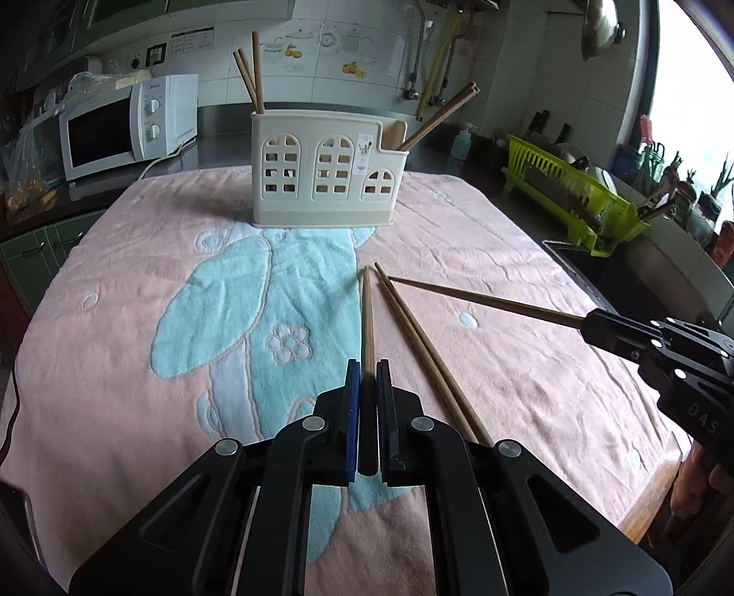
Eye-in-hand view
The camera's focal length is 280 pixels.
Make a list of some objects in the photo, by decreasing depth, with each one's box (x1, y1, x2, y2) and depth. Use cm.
1. soap dispenser bottle: [450, 122, 476, 160], 97.9 cm
2. white plastic basket: [252, 110, 408, 227], 30.0 cm

